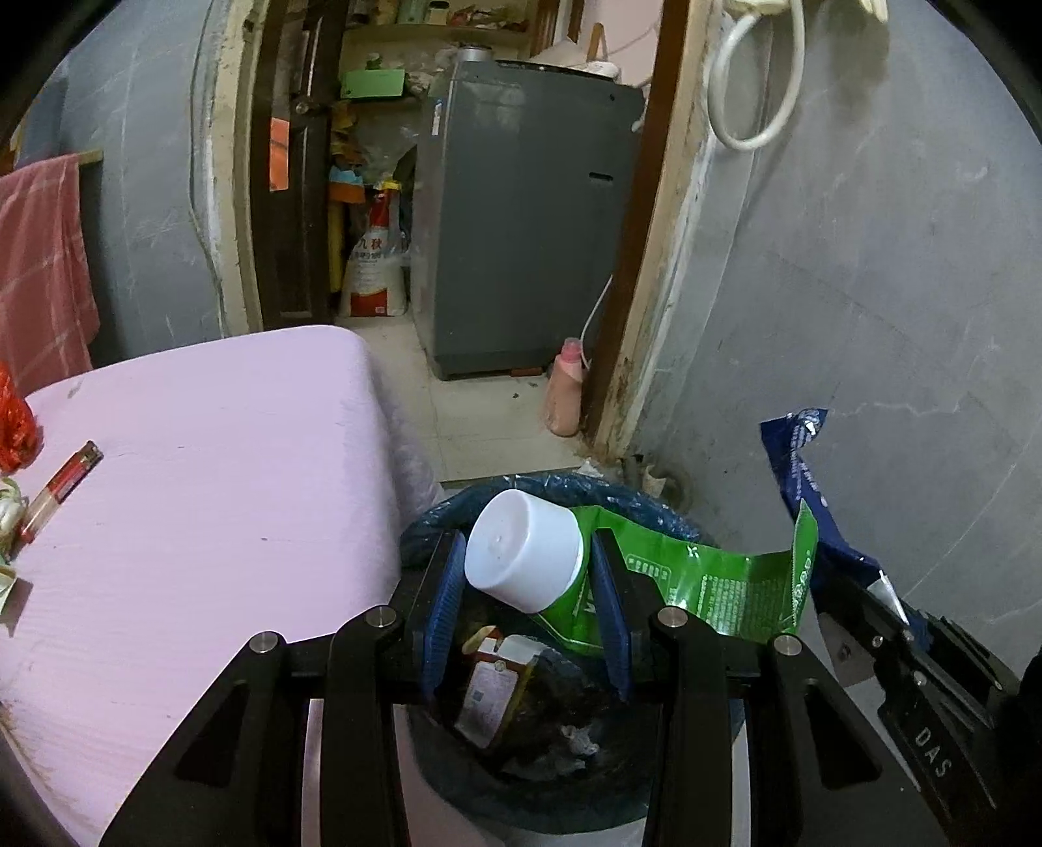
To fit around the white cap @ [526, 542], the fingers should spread 3cm.
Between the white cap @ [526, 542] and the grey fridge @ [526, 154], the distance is 93cm.
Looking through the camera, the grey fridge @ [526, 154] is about 74cm away.
